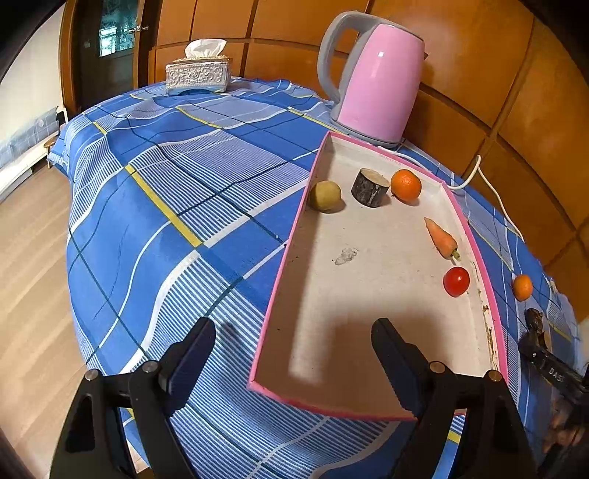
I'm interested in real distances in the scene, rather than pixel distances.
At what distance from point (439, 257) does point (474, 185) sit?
15.65 inches

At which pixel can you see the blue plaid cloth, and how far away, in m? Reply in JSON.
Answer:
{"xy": [177, 192], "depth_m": 0.179}

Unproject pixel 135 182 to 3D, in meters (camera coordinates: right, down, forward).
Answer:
(-0.155, -0.072, 0.175)

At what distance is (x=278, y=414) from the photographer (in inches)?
4.35

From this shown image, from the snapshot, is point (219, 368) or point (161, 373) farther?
point (219, 368)

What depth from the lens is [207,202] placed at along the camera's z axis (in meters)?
0.18

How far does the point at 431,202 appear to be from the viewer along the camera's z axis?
270mm

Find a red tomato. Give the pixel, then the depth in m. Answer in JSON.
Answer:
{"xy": [456, 281], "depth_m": 0.158}

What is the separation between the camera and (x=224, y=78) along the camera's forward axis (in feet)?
1.37

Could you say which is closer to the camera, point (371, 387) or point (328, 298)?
point (371, 387)

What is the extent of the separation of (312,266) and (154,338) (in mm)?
131

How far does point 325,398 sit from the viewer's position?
0.342 ft

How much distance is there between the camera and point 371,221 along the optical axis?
0.20 metres

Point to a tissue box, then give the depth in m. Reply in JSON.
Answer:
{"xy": [199, 76], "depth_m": 0.392}

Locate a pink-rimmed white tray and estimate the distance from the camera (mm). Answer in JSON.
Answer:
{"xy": [280, 280], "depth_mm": 114}

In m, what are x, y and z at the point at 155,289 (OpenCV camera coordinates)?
(-0.099, 0.024, 0.140)

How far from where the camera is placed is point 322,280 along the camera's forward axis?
0.497ft

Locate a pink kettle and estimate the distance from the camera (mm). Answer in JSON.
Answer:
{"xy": [376, 79], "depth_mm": 261}

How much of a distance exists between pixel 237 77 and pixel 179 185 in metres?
0.70

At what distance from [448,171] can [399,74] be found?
0.26 metres

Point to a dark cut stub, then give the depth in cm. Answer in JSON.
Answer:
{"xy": [369, 187], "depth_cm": 20.4}

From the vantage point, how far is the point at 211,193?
0.19 metres

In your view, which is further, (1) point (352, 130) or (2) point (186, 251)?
(1) point (352, 130)
